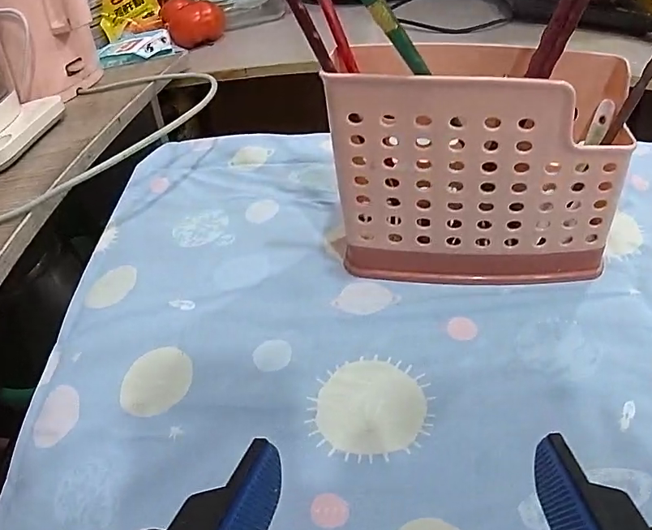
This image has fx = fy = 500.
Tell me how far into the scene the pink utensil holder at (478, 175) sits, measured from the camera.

Approx. 0.275 m

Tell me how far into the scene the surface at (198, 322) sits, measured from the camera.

Approx. 0.334 m

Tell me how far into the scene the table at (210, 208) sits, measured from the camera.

Approx. 0.436 m

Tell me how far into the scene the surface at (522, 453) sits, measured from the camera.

Approx. 0.230 m

